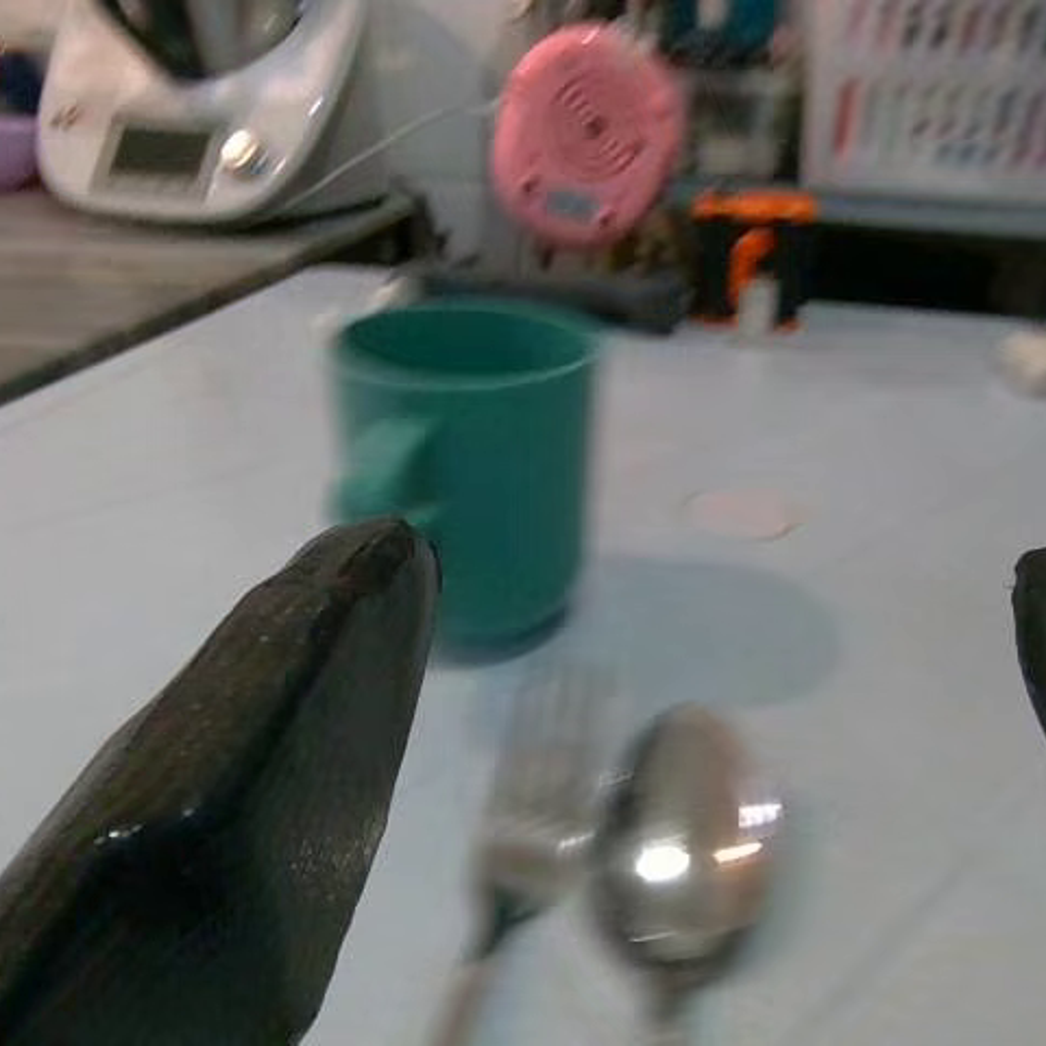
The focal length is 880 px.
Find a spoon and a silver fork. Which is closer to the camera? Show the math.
Spoon: pixel (685, 840), depth ~ 20.0 cm
Silver fork: pixel (534, 833), depth ~ 22.0 cm
Depths: 20.0 < 22.0
Closer: spoon
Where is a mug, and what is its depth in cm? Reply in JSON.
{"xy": [423, 434], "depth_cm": 22.0}
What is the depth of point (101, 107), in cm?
83.9
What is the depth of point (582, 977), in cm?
18.9
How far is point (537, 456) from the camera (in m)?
0.240
